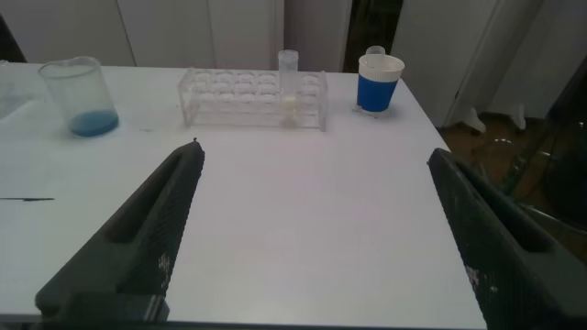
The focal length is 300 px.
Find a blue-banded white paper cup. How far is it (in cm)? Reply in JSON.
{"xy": [380, 65], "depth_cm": 51.4}
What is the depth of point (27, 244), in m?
0.323
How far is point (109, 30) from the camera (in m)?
1.295
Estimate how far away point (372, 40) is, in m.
2.740
